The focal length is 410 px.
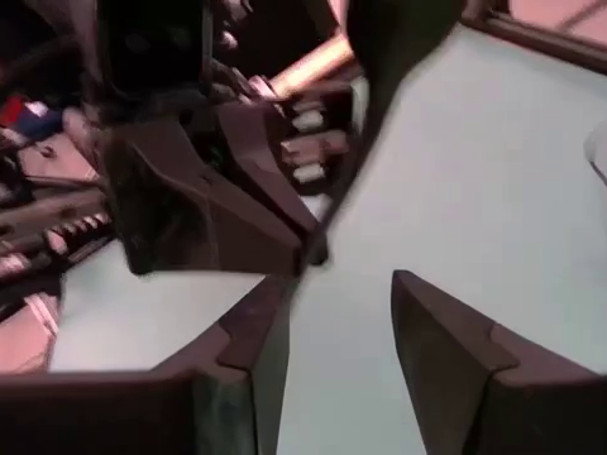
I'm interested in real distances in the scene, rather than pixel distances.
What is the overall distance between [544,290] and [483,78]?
29.4cm

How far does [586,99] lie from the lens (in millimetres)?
401

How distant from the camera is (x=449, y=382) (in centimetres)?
7.3

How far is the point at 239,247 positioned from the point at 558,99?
42.2cm

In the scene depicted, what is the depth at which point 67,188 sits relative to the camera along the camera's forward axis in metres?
0.149

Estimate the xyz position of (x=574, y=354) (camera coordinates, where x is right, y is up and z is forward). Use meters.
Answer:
(0.180, -0.084, 0.272)

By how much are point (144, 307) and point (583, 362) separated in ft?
1.487

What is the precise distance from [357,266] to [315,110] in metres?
0.223

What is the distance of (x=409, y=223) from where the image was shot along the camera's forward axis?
0.407 m

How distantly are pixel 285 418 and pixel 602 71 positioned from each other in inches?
17.75

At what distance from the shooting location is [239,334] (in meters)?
0.069

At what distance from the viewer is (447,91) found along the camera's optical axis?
509 millimetres

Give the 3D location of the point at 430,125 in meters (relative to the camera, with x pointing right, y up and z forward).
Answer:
(0.149, 0.120, 0.483)

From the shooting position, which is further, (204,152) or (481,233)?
(481,233)

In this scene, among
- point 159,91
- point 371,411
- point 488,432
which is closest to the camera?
point 488,432

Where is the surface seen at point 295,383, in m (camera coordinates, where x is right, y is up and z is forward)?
(-0.007, -0.134, 0.351)

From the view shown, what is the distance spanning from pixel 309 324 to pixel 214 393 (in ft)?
1.146

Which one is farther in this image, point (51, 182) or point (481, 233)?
point (481, 233)

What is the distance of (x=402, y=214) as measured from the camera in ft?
1.370

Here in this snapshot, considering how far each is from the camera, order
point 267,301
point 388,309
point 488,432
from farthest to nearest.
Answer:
1. point 388,309
2. point 267,301
3. point 488,432

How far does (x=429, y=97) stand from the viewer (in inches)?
20.43

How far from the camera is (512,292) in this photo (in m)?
0.317

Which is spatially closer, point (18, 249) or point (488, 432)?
point (488, 432)
